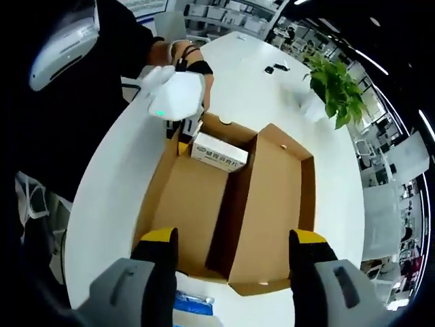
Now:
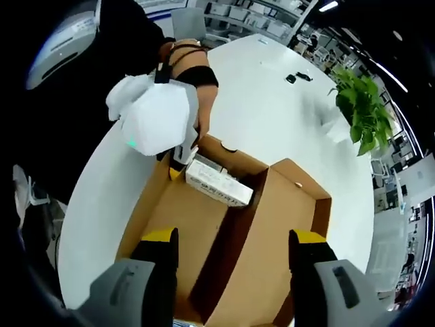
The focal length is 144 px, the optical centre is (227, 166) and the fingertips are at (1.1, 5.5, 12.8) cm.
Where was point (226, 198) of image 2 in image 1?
[227, 162]
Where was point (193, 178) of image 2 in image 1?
[199, 147]
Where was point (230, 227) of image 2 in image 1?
[233, 188]
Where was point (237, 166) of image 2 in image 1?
[232, 137]
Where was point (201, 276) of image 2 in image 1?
[214, 239]
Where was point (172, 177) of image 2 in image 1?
[180, 152]
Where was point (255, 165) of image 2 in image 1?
[247, 134]
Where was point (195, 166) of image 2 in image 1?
[200, 138]
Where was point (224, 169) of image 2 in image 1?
[222, 140]
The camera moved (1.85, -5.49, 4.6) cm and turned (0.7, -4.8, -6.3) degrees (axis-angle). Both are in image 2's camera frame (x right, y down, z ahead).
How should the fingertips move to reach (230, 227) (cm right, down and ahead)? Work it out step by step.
In image 1: (233, 188)
Lens distortion: too large to triangulate
Depth ≈ 27.1 cm
Right of the camera ≈ 0.5 cm
Down from the camera ≈ 12.2 cm
Offset = (right, down, depth) - fingertips = (0.5, 12.2, 27.1) - (1.1, 5.5, 12.8) = (-0.6, 6.7, 14.3) cm
Would the fingertips close on that exact spot? no
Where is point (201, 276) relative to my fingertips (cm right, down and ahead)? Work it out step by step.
In image 1: (214, 239)
Lens distortion: too large to triangulate
Depth ≈ 22.1 cm
Right of the camera ≈ -5.2 cm
Down from the camera ≈ 22.0 cm
Offset = (right, down, depth) - fingertips = (-5.2, 22.0, 22.1) - (1.1, 5.5, 12.8) = (-6.3, 16.5, 9.3) cm
Would the fingertips close on that exact spot? no
